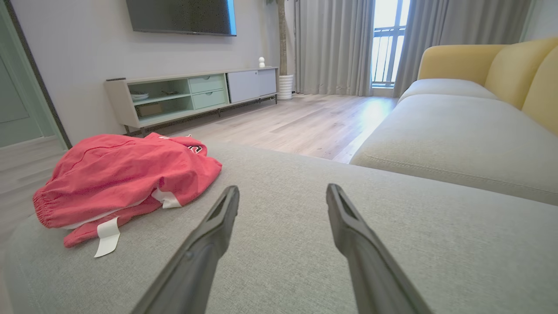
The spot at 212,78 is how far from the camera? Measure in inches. 86.5 in.
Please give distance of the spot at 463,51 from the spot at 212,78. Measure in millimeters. 2469 mm.
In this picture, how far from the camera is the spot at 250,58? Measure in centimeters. 302.3 cm.
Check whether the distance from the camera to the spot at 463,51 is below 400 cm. Yes.
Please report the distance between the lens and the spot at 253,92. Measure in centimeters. 270.7 cm.
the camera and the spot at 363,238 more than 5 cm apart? Yes.
